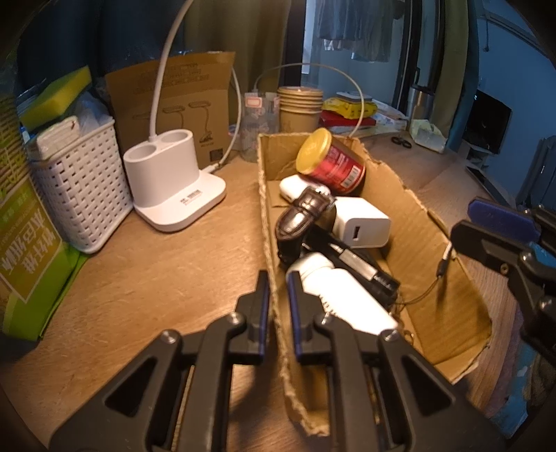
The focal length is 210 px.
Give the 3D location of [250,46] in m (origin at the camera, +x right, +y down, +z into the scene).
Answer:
(-0.052, -0.353, 0.309)

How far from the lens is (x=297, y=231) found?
130 mm

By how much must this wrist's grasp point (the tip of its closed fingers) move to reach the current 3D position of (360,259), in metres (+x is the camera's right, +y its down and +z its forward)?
(0.061, -0.010, 0.012)

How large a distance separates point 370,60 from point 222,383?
6.218 ft

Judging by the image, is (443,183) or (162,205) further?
(443,183)

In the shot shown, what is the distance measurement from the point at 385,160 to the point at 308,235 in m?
0.30

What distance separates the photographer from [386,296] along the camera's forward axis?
0.400ft

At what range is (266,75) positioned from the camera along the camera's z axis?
36.8 cm

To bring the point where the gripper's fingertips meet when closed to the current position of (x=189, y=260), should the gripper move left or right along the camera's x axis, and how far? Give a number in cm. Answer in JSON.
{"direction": "left", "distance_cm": 7.8}

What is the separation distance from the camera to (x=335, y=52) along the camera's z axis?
1.70 m

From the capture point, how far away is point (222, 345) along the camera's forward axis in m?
0.06

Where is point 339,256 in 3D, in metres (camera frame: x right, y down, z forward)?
(0.046, 0.023, 0.149)

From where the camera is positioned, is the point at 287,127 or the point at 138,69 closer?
the point at 138,69

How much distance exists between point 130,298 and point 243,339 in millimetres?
135

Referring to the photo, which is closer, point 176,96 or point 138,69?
point 138,69

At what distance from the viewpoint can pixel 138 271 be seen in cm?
16.4

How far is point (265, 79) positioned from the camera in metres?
0.38

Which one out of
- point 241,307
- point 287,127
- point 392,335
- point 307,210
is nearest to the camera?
point 392,335

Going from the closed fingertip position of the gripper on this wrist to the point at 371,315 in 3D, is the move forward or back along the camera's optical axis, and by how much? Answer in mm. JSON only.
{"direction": "back", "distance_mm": 32}

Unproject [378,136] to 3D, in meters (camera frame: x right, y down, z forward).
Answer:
(0.260, -0.223, 0.463)

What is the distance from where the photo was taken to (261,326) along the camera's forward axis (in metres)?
0.08

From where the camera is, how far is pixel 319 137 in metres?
0.21

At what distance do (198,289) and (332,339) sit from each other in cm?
12.5

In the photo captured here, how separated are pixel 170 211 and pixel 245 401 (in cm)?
19.0

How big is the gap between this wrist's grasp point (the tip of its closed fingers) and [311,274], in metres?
0.02

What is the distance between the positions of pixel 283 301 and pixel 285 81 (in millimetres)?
572

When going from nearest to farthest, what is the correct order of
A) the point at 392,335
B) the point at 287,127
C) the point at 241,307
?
1. the point at 392,335
2. the point at 241,307
3. the point at 287,127
